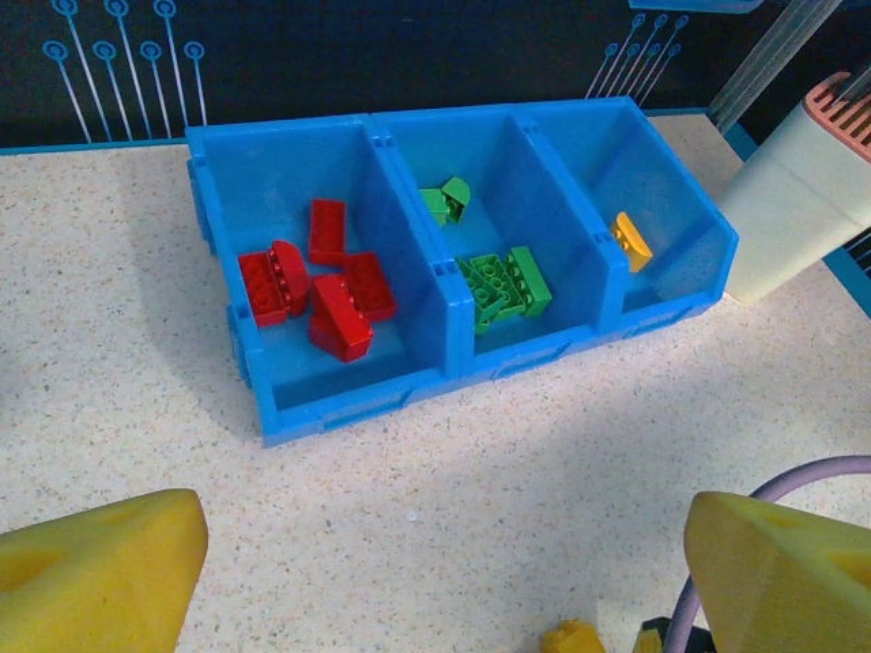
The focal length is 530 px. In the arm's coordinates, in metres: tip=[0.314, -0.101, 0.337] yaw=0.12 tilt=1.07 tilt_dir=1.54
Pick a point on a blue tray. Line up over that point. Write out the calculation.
Blue tray: pixel (551, 169)
Where the gripper would land: (317, 626)
Error right in the image ≈ 0.154 m
Error up in the image ≈ 0.365 m
Image right, in the arm's axes = (cos(yaw), sin(yaw)) = (cos(0.12), sin(0.12)) = (0.993, 0.120)
Image up, in the arm's axes = (-sin(yaw), cos(yaw)) = (-0.120, 0.993)
Move = error right × image right + error up × image up = 0.154 × (0.993, 0.120) + 0.365 × (-0.120, 0.993) = (0.109, 0.381) m
Target = tip + move = (0.314, -0.101) + (0.109, 0.381) = (0.423, 0.280) m
Distance to move = √(0.109² + 0.381²) = 0.396 m
Lined up before the move (within 0.02 m)? 0.396 ≥ 0.02, so no
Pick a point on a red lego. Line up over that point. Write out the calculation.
Red lego: pixel (368, 282)
Where the gripper would land: (317, 626)
Error right in the image ≈ 0.006 m
Error up in the image ≈ 0.270 m
Image right, in the arm's axes = (cos(yaw), sin(yaw)) = (cos(0.12), sin(0.12)) = (0.993, 0.120)
Image up, in the arm's axes = (-sin(yaw), cos(yaw)) = (-0.120, 0.993)
Move = error right × image right + error up × image up = 0.006 × (0.993, 0.120) + 0.270 × (-0.120, 0.993) = (-0.026, 0.269) m
Target = tip + move = (0.314, -0.101) + (-0.026, 0.269) = (0.288, 0.168) m
Distance to move = √((-0.026)² + 0.269²) = 0.270 m
Lined up before the move (within 0.02 m)? 0.270 ≥ 0.02, so no
